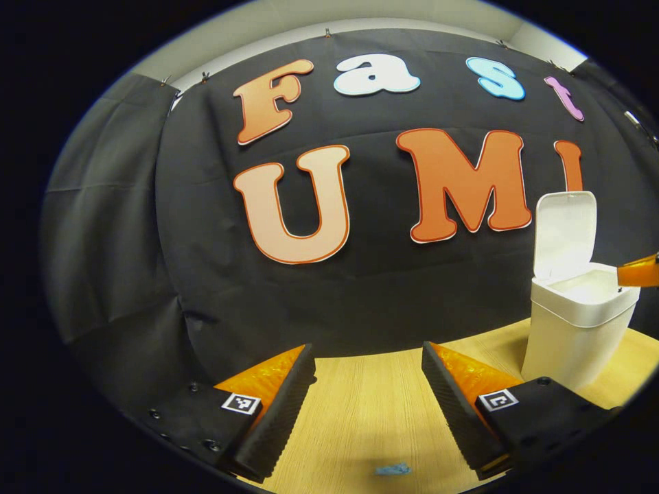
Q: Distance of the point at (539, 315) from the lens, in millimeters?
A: About 247 millimeters.
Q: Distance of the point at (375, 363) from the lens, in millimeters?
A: About 550 millimeters.
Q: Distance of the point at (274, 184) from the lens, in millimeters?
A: About 559 millimeters.
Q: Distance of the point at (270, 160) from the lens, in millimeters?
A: About 555 millimeters.
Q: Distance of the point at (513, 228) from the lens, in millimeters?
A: About 433 millimeters.
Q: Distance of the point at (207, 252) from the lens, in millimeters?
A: About 626 millimeters.
